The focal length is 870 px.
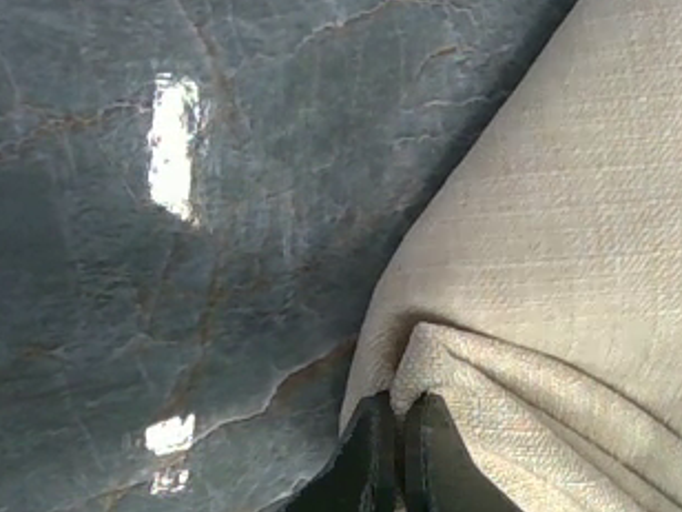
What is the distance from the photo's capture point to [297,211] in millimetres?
145

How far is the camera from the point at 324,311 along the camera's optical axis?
15.4 centimetres

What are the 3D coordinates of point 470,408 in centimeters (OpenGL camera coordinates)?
(2.3, -2.7, -15.0)

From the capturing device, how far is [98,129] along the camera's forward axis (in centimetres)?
12.6

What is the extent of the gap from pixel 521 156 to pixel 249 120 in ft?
0.152

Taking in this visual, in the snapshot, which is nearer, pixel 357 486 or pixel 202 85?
pixel 357 486

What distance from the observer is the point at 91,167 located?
0.127 metres

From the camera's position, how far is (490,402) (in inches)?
5.95

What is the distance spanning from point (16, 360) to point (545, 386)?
0.292 feet

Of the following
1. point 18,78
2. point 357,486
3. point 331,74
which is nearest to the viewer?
point 357,486

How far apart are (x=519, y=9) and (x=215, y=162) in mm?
61

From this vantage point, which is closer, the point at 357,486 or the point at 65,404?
the point at 357,486

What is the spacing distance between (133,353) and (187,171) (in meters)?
0.030

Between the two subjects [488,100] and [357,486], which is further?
[488,100]

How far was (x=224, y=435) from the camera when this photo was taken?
152 millimetres

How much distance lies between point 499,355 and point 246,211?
5.0 centimetres

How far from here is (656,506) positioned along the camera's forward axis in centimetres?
17.1

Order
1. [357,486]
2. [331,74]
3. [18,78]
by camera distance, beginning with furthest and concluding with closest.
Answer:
[331,74]
[18,78]
[357,486]

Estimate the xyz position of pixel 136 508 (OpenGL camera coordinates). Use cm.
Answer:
(-3.5, -4.3, -14.8)

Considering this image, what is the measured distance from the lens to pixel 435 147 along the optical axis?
0.154 m

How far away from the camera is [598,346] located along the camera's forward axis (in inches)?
6.21

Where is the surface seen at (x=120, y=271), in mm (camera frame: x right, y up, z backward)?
(-33, -3, -134)

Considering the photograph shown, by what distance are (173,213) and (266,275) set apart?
2.0 cm
